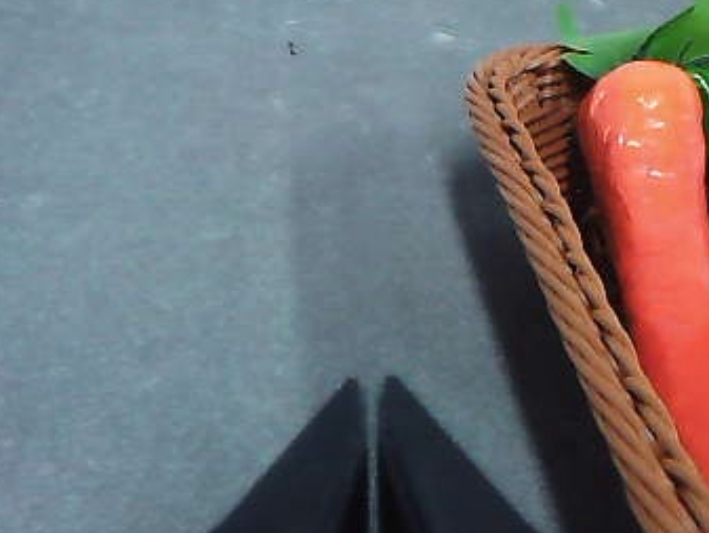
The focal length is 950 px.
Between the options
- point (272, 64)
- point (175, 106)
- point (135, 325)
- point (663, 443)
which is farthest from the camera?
point (272, 64)

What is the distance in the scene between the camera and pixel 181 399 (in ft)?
0.946

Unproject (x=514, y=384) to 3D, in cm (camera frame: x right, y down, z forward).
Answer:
(4.9, 3.6, 29.4)

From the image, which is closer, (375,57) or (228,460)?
(228,460)

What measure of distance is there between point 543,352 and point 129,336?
0.131m

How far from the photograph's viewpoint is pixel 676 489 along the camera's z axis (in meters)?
0.188

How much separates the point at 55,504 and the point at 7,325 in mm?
75

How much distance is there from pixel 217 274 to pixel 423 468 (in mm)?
239

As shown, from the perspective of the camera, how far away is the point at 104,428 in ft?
0.917

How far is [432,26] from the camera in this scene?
1.629ft

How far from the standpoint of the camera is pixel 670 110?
28.9 centimetres

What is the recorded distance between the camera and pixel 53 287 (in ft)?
1.070

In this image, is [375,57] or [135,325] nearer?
[135,325]

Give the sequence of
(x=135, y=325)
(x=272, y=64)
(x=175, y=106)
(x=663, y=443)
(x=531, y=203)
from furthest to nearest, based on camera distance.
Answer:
(x=272, y=64)
(x=175, y=106)
(x=135, y=325)
(x=531, y=203)
(x=663, y=443)

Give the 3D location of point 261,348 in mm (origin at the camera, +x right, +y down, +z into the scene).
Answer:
(-29, 26, 305)

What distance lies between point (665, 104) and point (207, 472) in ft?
0.568

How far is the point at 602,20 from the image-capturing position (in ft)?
1.663

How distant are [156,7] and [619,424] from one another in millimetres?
384

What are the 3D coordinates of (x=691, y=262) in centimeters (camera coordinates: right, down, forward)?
(9.5, -0.1, 26.8)

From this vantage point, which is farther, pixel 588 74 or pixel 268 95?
pixel 268 95

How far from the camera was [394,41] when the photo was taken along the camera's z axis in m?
0.481

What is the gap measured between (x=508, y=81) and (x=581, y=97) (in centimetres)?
3.2

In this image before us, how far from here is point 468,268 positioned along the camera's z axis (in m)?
0.337
